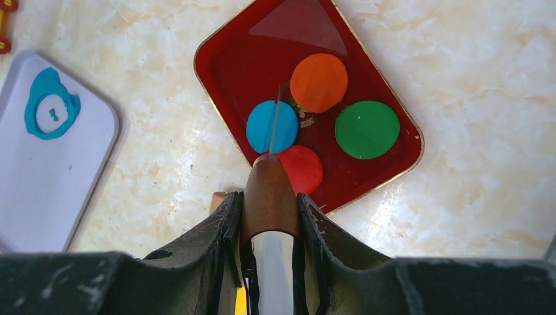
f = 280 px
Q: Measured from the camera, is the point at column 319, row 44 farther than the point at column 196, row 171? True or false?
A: False.
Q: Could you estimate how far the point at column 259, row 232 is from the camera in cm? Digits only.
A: 10.6
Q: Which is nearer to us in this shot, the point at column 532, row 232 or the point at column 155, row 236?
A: point at column 532, row 232
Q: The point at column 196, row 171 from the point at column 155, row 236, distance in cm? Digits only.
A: 11.0
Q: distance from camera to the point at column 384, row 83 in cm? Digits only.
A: 27.8
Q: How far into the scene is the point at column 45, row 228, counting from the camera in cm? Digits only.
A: 43.0
